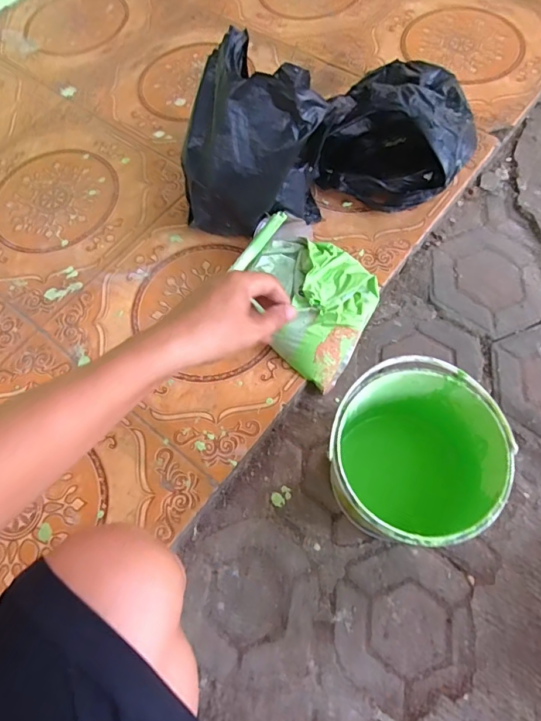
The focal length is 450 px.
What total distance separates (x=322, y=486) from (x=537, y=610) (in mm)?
303

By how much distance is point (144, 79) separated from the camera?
96.0 centimetres

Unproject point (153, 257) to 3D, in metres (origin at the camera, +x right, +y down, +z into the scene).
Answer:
(-0.202, -0.177, 0.772)

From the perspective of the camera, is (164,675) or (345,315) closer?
(164,675)

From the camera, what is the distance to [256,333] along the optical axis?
0.385m

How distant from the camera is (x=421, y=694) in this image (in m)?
0.536

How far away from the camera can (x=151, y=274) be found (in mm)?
760

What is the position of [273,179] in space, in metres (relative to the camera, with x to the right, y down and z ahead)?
(0.005, -0.266, 0.659)

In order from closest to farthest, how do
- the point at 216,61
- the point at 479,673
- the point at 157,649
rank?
the point at 157,649
the point at 479,673
the point at 216,61

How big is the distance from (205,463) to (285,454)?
115 mm

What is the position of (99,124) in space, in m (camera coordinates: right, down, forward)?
(-0.347, -0.478, 0.912)

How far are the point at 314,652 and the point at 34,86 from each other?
1184 mm

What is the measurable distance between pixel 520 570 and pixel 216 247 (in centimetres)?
65.1

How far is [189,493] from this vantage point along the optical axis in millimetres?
615

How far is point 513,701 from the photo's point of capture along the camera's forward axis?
1.723ft

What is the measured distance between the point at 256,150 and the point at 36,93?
646 millimetres

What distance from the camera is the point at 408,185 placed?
0.753m

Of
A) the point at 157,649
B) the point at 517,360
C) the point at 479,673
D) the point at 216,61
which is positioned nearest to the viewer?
the point at 157,649

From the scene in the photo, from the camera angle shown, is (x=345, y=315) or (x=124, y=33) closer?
(x=345, y=315)

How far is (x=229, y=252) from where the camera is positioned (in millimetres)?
761

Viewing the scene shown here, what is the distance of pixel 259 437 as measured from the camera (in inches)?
25.34

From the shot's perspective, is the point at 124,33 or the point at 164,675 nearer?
the point at 164,675

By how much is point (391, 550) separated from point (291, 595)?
0.474 feet
